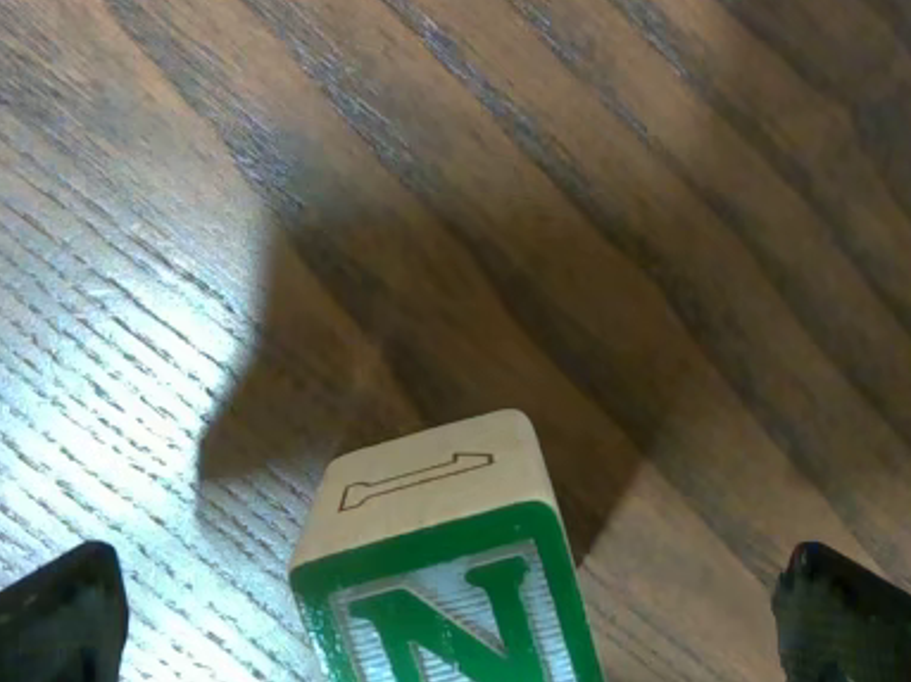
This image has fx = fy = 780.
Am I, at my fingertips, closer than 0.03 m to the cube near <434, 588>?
Yes

